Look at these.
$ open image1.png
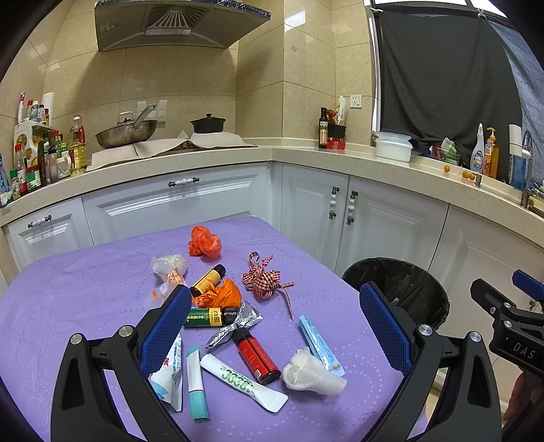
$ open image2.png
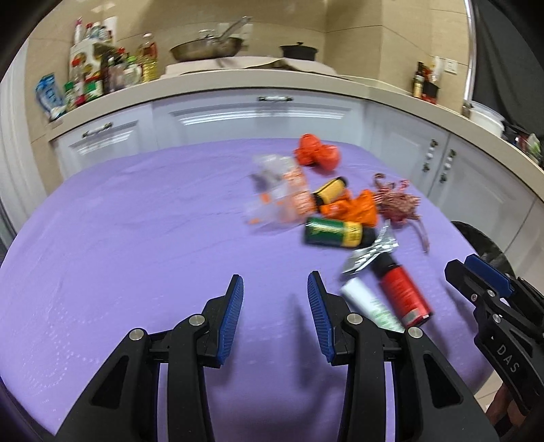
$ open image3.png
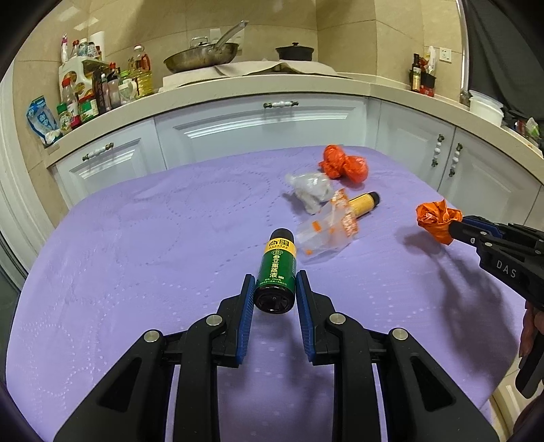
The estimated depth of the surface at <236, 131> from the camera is 0.60 metres.
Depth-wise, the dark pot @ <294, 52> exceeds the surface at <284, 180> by 0.36 metres.
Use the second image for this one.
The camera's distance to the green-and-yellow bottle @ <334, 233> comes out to 0.18 metres.
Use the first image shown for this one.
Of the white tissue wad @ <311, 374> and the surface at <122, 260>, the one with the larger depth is the surface at <122, 260>.
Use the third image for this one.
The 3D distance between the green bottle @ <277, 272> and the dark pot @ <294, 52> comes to 0.99 metres.
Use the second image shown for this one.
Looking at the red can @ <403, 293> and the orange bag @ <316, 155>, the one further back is the orange bag.
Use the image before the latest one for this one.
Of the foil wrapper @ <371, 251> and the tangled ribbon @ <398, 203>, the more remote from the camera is the tangled ribbon.
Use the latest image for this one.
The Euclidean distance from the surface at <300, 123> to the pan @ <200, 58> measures 0.46 metres.
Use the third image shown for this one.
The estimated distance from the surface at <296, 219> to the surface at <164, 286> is 0.16 metres.
